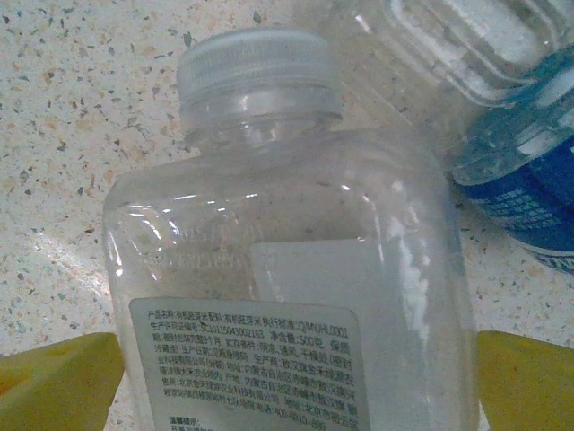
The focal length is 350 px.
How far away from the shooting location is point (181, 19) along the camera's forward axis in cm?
12.6

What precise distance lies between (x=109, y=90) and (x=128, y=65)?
11mm

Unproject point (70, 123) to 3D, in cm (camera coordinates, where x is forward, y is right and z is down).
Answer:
(12.8, -8.0, -3.5)

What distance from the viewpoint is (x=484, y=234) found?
0.461ft

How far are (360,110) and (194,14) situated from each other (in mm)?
70

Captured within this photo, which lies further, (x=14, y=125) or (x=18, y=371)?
(x=14, y=125)

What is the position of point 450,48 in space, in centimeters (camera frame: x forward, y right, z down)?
(13.0, 6.1, -6.4)

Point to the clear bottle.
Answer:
(287, 224)

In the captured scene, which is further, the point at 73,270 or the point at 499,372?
the point at 73,270

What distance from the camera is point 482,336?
8.8 centimetres

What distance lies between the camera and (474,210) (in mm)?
140

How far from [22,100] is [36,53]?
0.057 ft

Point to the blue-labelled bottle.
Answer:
[525,184]

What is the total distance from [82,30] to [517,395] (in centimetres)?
17.0

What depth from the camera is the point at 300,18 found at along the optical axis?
0.128m

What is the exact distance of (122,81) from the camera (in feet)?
0.417

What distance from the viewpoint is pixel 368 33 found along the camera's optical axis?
0.426 ft

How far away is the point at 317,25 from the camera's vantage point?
0.422ft

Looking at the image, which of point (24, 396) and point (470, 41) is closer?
point (24, 396)
